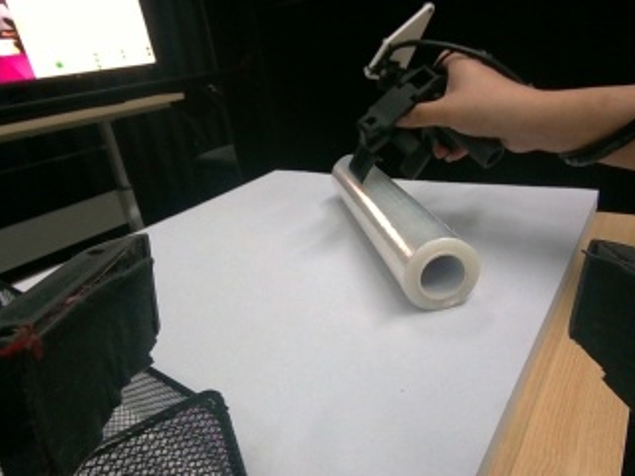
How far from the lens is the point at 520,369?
26.1 cm

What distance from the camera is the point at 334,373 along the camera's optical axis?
28.2 centimetres

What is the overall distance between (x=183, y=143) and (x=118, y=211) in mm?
425

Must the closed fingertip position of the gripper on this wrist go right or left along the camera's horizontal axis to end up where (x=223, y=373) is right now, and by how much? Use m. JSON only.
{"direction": "left", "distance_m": 0.076}

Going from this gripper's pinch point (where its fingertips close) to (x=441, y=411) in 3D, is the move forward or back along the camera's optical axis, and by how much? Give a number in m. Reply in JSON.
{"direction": "forward", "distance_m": 0.127}

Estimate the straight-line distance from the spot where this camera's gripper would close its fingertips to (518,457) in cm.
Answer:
17.5

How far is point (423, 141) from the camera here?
443mm

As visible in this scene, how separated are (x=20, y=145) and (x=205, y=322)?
1450 millimetres

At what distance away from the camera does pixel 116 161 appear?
1.496m

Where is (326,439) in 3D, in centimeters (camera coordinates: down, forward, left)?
(11.0, 23.5, -0.5)

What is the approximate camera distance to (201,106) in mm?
1821

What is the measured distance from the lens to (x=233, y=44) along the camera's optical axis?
127.7 cm

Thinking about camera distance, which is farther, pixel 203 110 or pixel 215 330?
pixel 203 110

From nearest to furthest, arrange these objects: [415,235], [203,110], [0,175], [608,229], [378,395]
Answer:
[378,395]
[415,235]
[608,229]
[0,175]
[203,110]

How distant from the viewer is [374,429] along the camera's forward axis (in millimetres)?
237

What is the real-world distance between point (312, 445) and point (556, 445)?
0.419 feet

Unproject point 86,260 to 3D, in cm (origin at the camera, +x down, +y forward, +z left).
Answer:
(0.4, 8.0, 4.3)

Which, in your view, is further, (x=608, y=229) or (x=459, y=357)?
(x=608, y=229)

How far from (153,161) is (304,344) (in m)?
1.657

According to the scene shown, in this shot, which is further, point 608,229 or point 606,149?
point 608,229

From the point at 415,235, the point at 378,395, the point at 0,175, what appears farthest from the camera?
the point at 0,175

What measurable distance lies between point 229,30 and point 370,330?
47.10 inches

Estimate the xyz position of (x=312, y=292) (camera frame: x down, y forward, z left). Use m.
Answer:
(0.048, 0.382, 0.004)

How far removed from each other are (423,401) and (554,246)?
0.757ft

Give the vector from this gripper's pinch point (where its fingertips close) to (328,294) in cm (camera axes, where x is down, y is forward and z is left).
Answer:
(4.1, 26.0, 0.2)

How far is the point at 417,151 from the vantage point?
17.73 inches

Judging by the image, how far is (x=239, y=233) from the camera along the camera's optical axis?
53.6 centimetres
